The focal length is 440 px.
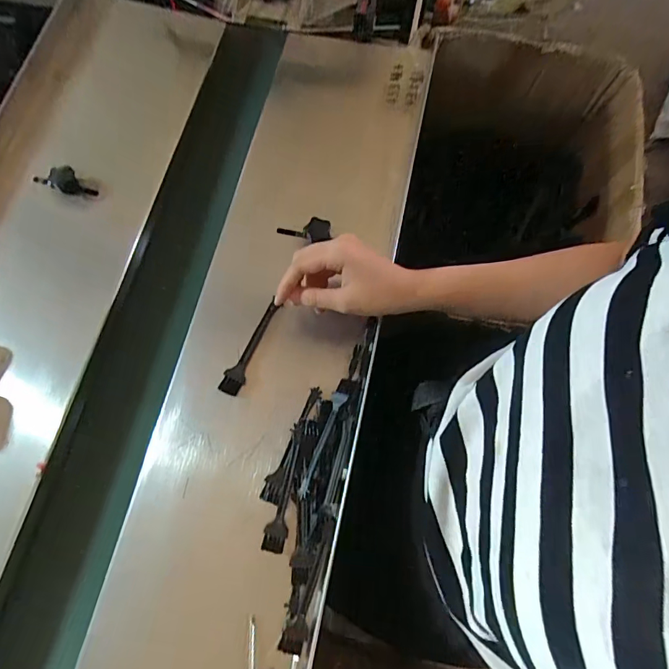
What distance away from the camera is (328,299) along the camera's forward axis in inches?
14.65

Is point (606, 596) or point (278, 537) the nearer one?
point (606, 596)

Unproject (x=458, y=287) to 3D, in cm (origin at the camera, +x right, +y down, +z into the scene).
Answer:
(10.9, -4.1, 39.5)

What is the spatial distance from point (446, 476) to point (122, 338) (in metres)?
0.544

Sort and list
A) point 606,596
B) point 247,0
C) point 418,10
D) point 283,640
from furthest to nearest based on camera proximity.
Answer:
point 418,10 > point 247,0 > point 283,640 > point 606,596

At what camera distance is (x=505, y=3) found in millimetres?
1775

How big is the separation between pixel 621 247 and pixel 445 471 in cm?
26.1

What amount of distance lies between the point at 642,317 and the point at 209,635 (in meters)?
0.397

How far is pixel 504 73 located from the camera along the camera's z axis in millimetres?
633

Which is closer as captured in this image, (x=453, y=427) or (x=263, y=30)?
(x=453, y=427)

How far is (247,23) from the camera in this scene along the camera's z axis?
23.36 inches

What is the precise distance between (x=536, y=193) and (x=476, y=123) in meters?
0.164

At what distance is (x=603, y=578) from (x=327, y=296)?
0.257 meters

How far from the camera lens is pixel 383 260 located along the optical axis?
37.9 centimetres

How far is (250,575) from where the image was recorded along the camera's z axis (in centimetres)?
36.8

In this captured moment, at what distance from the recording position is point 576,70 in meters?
0.700

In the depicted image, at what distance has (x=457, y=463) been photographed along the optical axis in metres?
0.338

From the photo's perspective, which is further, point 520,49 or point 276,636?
point 520,49

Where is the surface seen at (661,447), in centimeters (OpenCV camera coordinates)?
(14.8, 5.2, 20.4)

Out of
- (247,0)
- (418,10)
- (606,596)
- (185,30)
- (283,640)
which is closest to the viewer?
(606,596)

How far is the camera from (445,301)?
394 mm

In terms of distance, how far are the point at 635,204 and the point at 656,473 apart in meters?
0.491

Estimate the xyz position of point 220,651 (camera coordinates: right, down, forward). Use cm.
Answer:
(-9.5, 26.3, 35.0)
